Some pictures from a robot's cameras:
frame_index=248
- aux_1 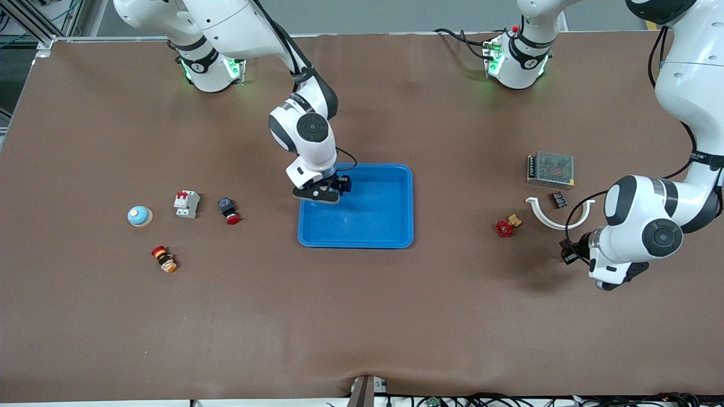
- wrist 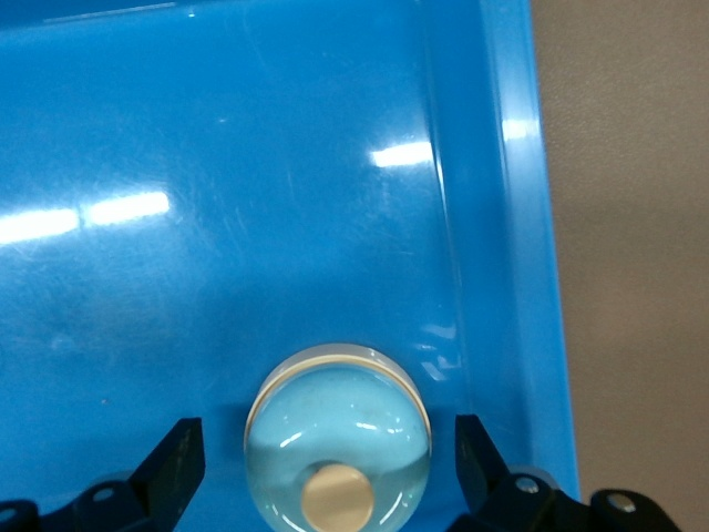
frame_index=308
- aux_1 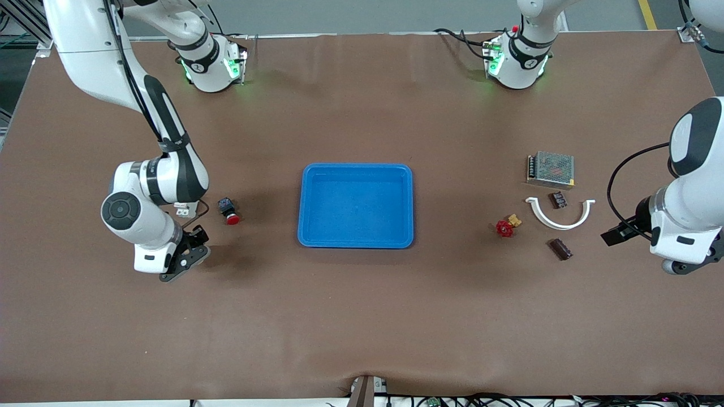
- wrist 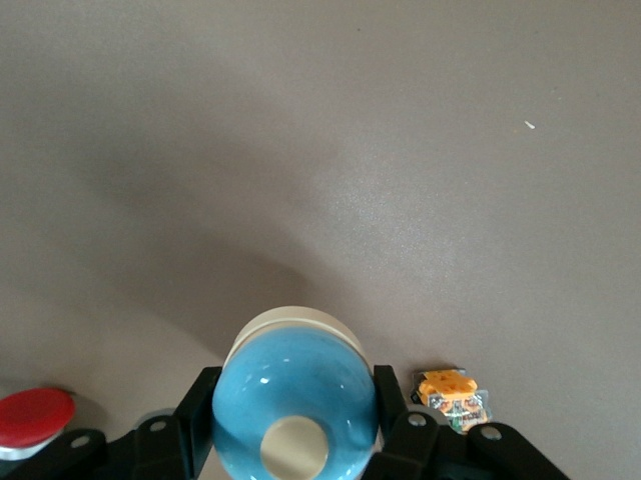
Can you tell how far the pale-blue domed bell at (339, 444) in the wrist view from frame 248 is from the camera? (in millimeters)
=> 123
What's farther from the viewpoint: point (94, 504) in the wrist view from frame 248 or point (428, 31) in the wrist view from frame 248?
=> point (428, 31) in the wrist view from frame 248
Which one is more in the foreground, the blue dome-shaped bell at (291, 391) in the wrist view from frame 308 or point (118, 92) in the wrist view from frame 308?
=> blue dome-shaped bell at (291, 391) in the wrist view from frame 308
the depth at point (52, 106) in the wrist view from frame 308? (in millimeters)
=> 188
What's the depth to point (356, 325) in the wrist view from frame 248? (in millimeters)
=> 154
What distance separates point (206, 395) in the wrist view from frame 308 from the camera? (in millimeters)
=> 133
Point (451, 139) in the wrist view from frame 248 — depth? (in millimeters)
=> 141
